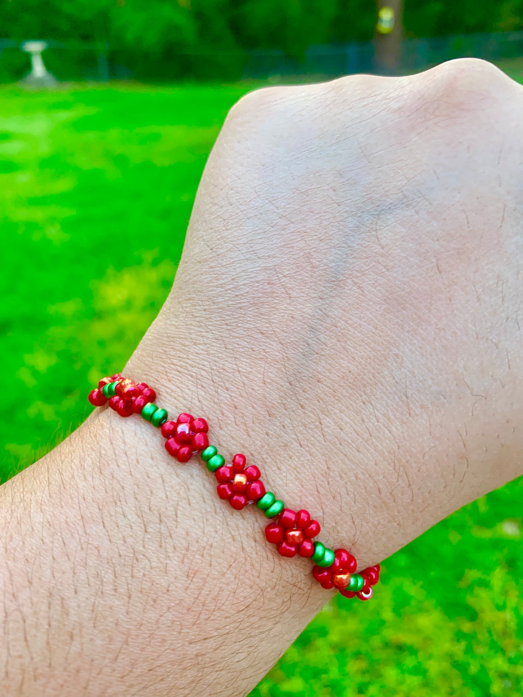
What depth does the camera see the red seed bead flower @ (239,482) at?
12.0 cm
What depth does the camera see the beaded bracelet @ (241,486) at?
12.0 cm
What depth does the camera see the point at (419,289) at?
12.9 cm
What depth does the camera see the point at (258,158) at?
14.1 cm
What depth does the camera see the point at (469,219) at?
12.7 cm
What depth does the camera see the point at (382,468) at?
12.7 cm
